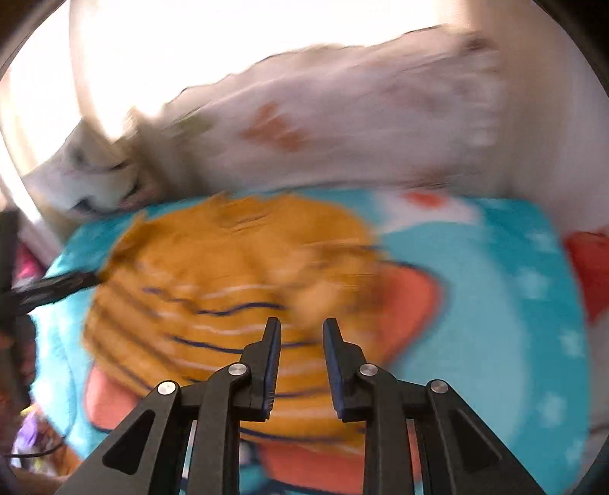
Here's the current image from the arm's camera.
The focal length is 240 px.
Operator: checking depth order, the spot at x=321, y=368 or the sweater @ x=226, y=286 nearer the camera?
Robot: The spot at x=321, y=368
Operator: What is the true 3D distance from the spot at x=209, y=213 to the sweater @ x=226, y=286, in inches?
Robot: 6.1 inches
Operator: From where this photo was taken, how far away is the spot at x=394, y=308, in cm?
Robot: 22.1 centimeters
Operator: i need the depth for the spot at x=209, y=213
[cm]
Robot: 34.2 centimeters
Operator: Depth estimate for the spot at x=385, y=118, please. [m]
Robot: 0.239 meters
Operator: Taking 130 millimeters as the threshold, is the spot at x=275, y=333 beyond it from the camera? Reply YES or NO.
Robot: NO
